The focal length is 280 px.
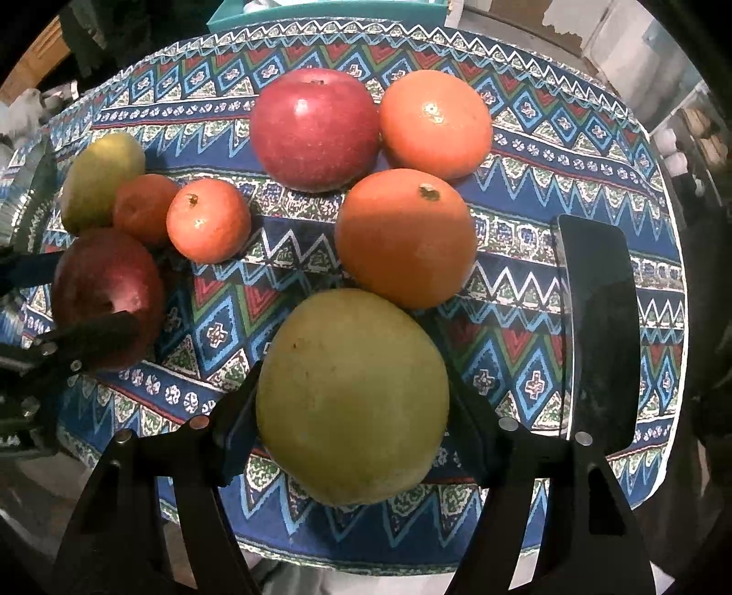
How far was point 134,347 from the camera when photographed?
101mm

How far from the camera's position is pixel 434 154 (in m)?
0.124

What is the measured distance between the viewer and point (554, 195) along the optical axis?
15.4cm

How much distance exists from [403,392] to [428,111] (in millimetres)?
126

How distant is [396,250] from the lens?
101 mm

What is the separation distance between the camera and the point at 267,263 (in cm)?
15.1

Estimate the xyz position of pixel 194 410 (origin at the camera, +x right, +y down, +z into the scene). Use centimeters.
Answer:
(-8.5, 6.0, 12.4)

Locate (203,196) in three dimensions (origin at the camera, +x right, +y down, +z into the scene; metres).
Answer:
(-0.072, -0.048, 0.115)

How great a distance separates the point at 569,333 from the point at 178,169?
0.279 metres

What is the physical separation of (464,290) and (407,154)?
0.079 m

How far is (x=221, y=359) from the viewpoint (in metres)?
0.136

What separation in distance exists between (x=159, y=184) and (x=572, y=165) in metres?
0.283

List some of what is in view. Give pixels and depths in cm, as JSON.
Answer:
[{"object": "yellow-green pear", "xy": [352, 394], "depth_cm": 7.7}, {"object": "black flat slab", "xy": [595, 330], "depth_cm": 12.4}, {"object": "orange", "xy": [405, 238], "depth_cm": 9.9}]

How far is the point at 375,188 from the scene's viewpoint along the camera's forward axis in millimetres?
108

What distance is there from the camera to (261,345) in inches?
5.45

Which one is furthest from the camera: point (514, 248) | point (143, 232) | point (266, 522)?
point (514, 248)

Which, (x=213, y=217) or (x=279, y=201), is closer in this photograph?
(x=213, y=217)

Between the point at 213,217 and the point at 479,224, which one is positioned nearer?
the point at 213,217
